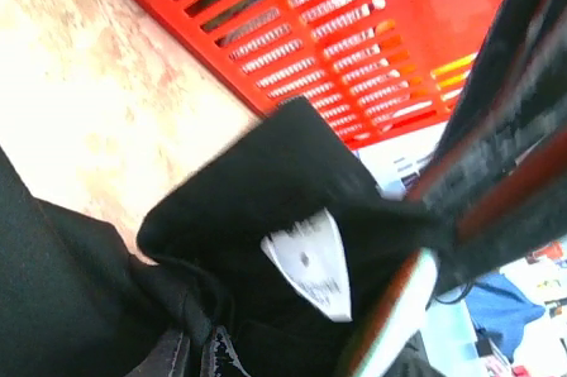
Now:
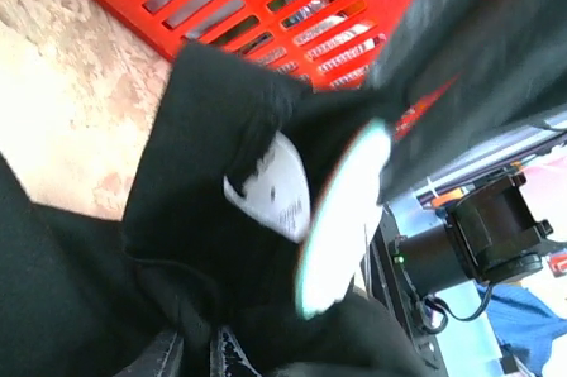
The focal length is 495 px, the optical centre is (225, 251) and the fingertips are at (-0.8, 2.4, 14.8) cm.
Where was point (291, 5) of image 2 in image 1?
out of view
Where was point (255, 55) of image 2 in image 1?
[245, 16]
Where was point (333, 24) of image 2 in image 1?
out of view
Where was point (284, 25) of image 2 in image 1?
out of view
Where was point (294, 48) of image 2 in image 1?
[288, 10]
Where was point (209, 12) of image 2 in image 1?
out of view
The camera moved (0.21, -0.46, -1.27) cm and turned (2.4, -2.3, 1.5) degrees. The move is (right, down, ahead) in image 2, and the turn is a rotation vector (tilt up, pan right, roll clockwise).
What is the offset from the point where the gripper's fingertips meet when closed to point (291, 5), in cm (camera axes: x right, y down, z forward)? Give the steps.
In image 1: out of view, so can't triangulate
Estimated depth ≈ 27.0 cm
Right of the camera = (x − centre x) × depth ÷ focal length = (291 − 225) × 27.0 ÷ 495 = 3.6 cm
Down from the camera = (y − centre y) × depth ÷ focal length = (5 − 251) × 27.0 ÷ 495 = -13.4 cm
Offset = (right, down, depth) − fingertips = (3.6, -13.4, 27.0) − (-0.8, 2.4, 14.8) = (4.4, -15.8, 12.2) cm
Would closing now pinch that exact spot? no
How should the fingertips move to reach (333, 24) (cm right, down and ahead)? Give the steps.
In image 1: out of view, so can't triangulate
Estimated depth ≈ 28.2 cm
Right of the camera = (x − centre x) × depth ÷ focal length = (333 − 225) × 28.2 ÷ 495 = 6.2 cm
Down from the camera = (y − centre y) × depth ÷ focal length = (24 − 251) × 28.2 ÷ 495 = -12.9 cm
Offset = (right, down, depth) − fingertips = (6.2, -12.9, 28.2) − (-0.8, 2.4, 14.8) = (7.0, -15.3, 13.4) cm
Would closing now pinch that exact spot? no
